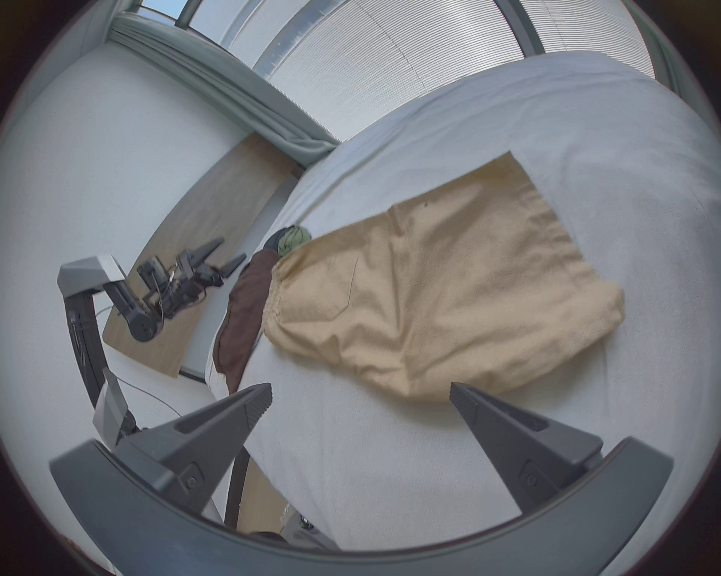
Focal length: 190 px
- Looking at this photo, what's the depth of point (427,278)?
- 21.0cm
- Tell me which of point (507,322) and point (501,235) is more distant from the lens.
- point (501,235)
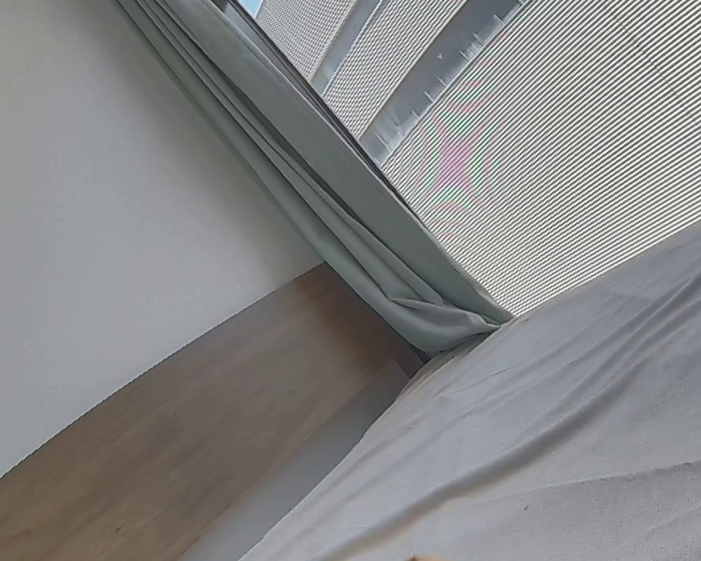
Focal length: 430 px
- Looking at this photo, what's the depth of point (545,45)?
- 86.3cm
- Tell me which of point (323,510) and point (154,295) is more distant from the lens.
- point (154,295)
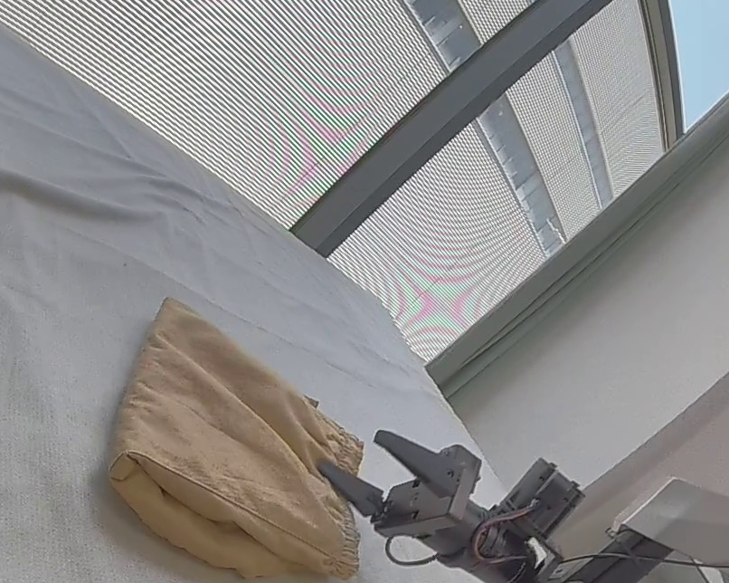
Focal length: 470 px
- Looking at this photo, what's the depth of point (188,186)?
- 88.7cm
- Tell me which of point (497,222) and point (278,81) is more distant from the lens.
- point (497,222)
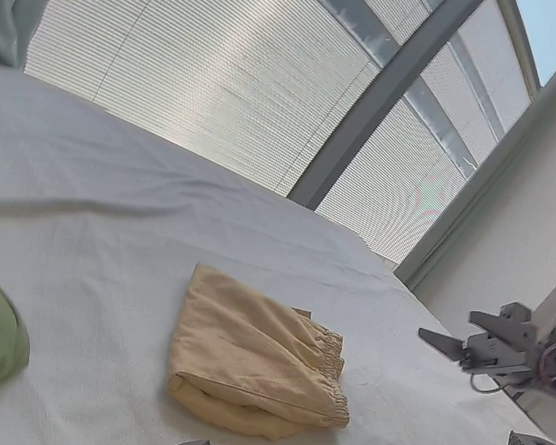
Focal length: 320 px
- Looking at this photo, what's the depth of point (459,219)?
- 191.0cm
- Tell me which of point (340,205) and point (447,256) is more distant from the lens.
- point (447,256)
